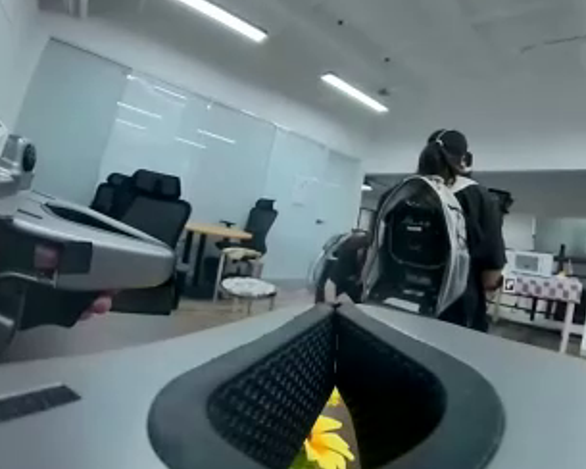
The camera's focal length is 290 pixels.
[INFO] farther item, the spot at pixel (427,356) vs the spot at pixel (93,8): The spot at pixel (93,8)
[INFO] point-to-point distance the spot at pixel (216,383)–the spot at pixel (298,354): 0.03 m
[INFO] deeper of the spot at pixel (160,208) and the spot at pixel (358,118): The spot at pixel (358,118)
